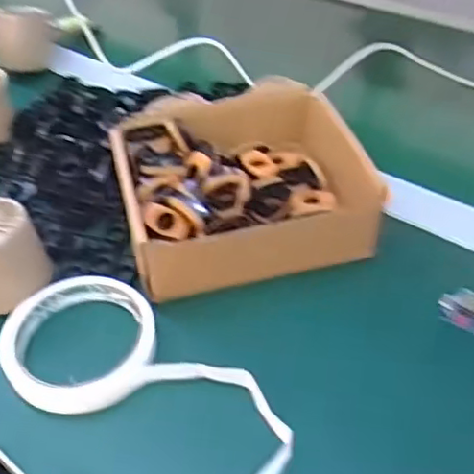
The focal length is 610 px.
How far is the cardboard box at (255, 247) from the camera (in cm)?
45.0
